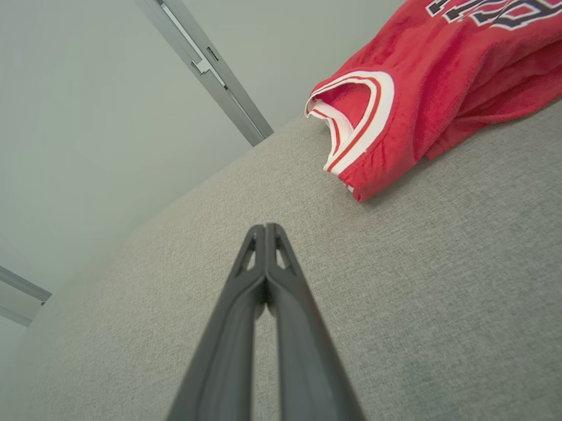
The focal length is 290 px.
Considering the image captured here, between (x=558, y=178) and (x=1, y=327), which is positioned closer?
(x=558, y=178)

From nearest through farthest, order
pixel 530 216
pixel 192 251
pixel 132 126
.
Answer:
pixel 530 216, pixel 192 251, pixel 132 126

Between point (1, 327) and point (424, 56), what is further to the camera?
point (1, 327)

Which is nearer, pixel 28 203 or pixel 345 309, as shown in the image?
pixel 345 309

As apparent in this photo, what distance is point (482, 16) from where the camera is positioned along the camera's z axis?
202mm

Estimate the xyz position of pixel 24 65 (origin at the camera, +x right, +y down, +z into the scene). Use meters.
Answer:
(-0.493, -0.281, 0.500)

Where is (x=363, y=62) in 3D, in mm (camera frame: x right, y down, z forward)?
(78, -139, 276)

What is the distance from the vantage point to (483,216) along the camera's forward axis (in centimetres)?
18.2

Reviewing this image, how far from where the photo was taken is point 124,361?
0.270 metres

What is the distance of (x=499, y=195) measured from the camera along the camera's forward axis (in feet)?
0.608

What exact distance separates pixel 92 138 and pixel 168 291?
19.55 inches

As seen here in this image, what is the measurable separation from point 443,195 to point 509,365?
10.4 centimetres

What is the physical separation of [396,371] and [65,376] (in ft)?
1.194

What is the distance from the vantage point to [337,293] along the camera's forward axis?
0.658 ft

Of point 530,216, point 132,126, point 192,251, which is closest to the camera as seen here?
point 530,216

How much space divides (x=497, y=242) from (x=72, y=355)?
442mm

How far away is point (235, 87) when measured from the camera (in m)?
0.619

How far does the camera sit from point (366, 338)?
17.5 cm

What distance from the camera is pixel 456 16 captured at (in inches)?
8.65

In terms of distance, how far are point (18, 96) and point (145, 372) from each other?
62.4 centimetres

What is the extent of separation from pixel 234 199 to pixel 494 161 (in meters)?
0.247

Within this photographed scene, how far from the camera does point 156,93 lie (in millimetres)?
586

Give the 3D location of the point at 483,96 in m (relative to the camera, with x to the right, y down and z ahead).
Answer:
(0.139, -0.078, 0.206)
